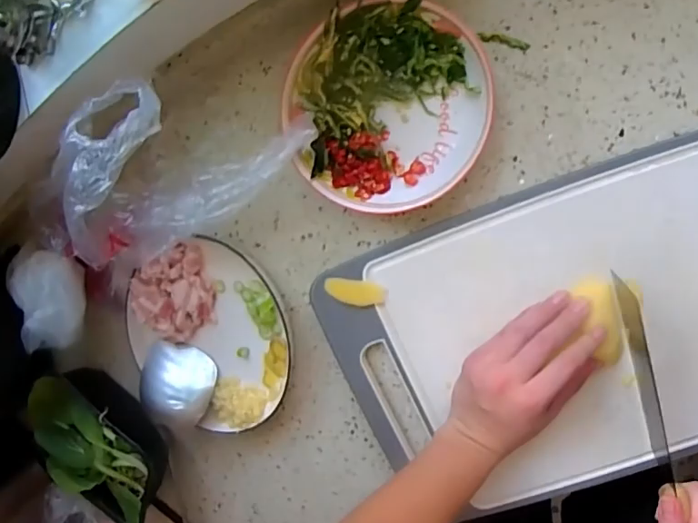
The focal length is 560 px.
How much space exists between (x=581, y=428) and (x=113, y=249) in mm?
469

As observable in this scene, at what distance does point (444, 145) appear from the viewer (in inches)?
18.30

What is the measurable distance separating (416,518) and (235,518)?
35.0cm

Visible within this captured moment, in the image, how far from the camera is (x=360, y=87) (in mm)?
465

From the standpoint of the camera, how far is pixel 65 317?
554 mm

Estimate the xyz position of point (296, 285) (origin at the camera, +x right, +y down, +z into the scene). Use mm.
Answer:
(-51, 23, 544)

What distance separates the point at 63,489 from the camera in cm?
63.5

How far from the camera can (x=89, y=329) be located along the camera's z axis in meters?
0.652

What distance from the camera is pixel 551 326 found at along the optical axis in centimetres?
42.7

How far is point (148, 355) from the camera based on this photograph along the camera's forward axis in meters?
0.612

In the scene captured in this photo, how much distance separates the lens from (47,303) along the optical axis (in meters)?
0.550

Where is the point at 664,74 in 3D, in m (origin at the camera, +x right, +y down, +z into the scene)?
(0.250, -0.163, 0.395)

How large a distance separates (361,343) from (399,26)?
0.284 metres

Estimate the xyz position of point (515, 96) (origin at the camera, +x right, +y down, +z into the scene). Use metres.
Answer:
(0.133, -0.141, 0.443)

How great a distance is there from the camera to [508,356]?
0.432 meters
